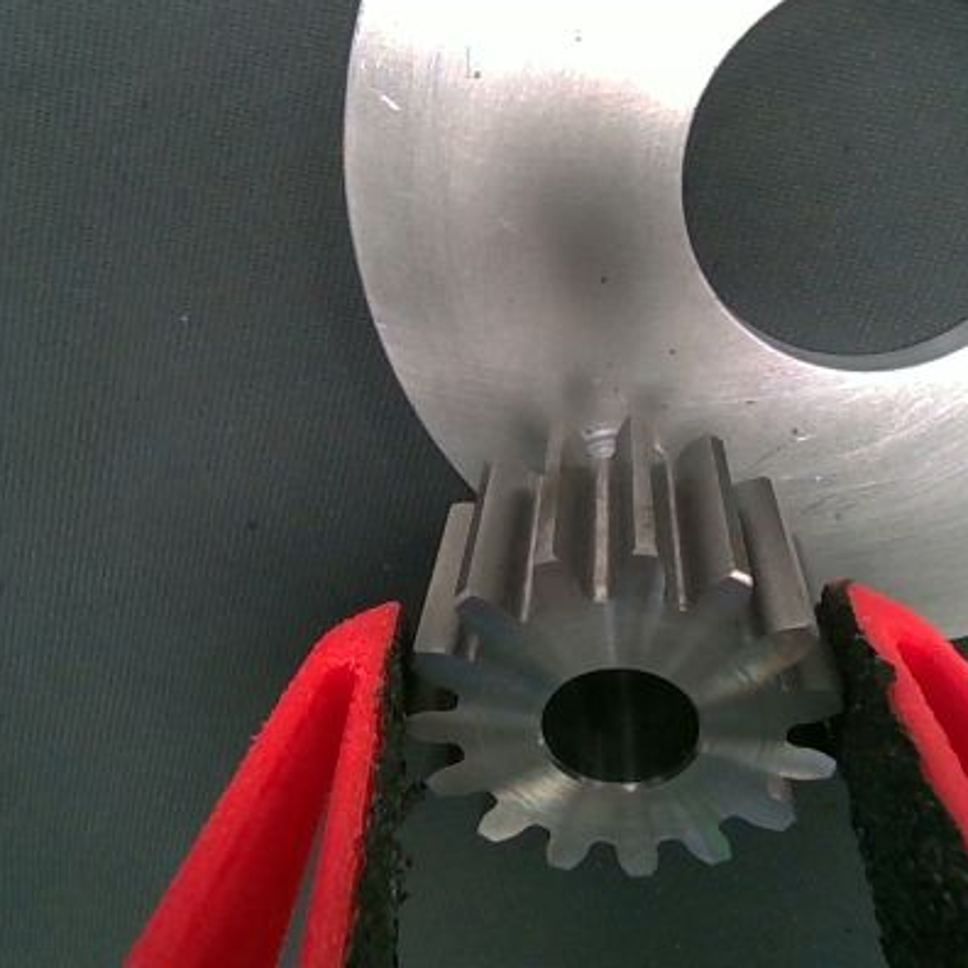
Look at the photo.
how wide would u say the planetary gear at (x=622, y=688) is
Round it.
About 4cm.
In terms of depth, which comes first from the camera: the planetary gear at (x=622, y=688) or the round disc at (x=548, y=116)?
The planetary gear.
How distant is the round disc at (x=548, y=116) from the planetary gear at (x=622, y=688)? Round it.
About 7cm.
